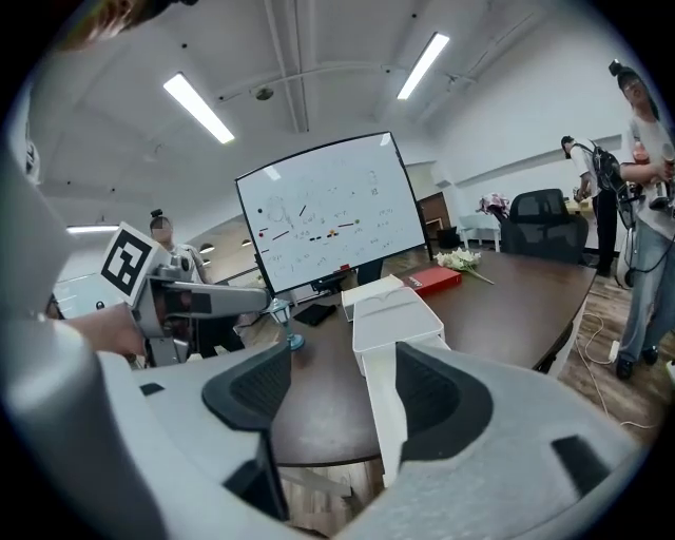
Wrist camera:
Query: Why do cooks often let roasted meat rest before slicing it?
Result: Resting helps the meat keep more of its juices when it is cut.
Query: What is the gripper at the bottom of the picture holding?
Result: Nothing that can be seen
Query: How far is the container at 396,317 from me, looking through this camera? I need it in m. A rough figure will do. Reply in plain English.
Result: About 0.4 meters from the camera.
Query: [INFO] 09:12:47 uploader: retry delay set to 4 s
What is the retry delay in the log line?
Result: 4 s
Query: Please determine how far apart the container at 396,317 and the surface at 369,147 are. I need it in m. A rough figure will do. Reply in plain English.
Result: Just about 1.1 meters.
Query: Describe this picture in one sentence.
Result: A fisheye view from a gripper shows a dark brown table with a white bin, a red box and white flowers on it, with a whiteboard and several people around the room.
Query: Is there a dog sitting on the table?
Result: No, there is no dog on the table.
